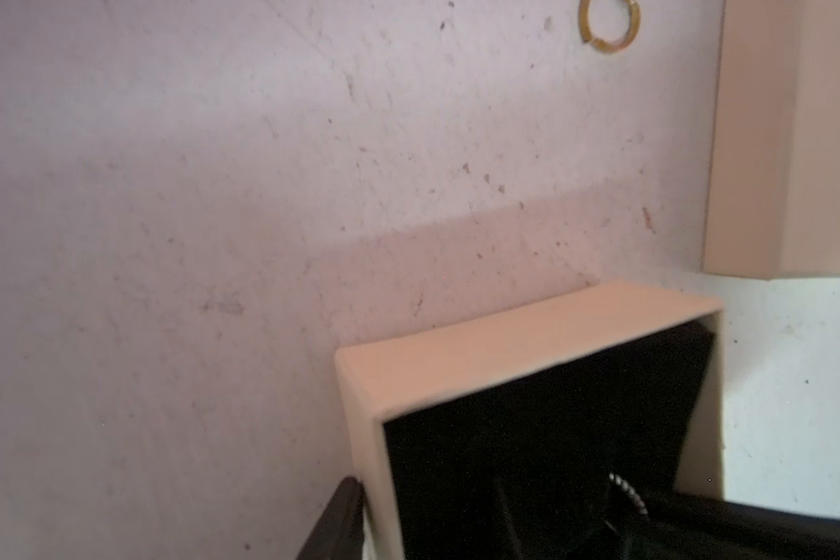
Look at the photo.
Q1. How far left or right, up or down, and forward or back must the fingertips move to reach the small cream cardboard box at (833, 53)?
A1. Right by 0.12 m, up by 0.08 m, forward by 0.07 m.

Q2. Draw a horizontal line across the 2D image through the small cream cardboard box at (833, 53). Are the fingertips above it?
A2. No.

